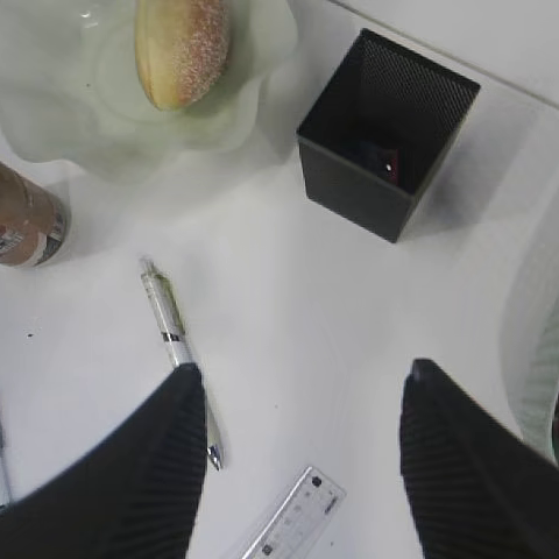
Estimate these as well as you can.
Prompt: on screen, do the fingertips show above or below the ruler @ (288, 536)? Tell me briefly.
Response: The fingertips appear above the ruler @ (288, 536) in the photo.

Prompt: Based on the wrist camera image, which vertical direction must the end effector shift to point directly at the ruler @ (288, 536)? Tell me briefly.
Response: Down from the camera's view.

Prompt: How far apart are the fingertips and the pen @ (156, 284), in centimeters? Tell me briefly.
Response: Around 28.6 cm to the pen @ (156, 284).

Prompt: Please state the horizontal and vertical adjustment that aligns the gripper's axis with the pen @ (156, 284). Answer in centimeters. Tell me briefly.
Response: Shift 9.3 cm left and 10.5 cm down.

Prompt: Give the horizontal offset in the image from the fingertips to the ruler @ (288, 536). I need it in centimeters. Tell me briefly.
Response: About 0.5 cm left, I think.

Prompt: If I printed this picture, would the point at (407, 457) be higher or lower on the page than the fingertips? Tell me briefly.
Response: In the picture, the point at (407, 457) appears lower than the fingertips.

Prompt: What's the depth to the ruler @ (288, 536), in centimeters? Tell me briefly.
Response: Roughly 35.7 cm from the viewpoint.

